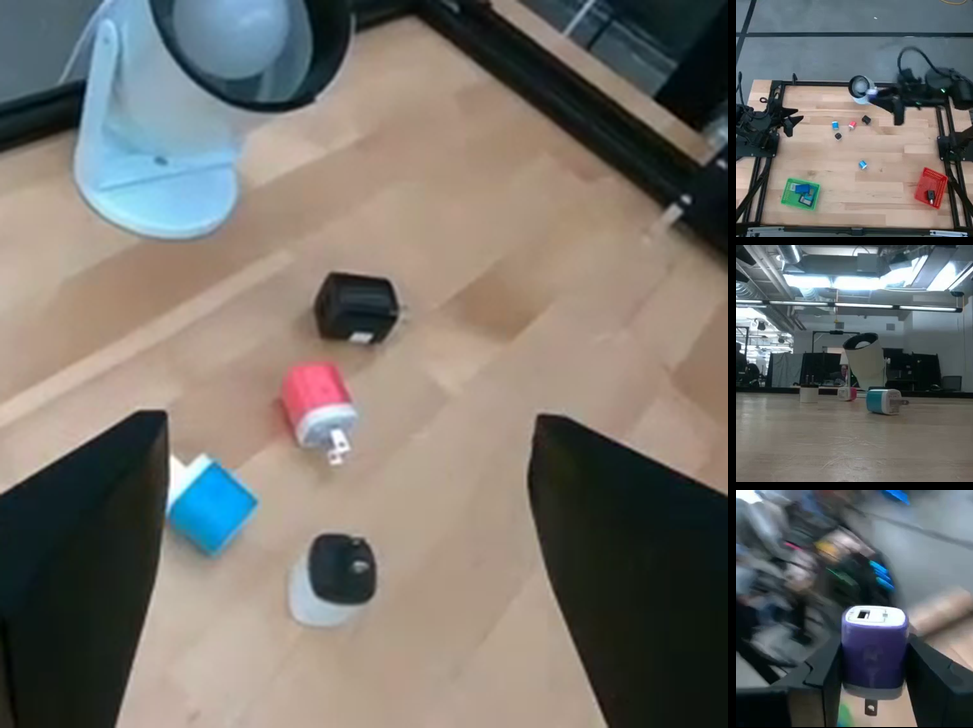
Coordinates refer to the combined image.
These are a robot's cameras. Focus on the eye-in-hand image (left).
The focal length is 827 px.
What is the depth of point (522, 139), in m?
0.736
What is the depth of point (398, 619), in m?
0.391
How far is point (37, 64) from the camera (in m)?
1.976
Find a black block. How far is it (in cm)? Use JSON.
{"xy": [358, 304], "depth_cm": 47.7}
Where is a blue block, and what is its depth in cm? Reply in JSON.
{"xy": [210, 502], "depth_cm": 36.2}
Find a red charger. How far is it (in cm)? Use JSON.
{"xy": [322, 403], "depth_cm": 42.3}
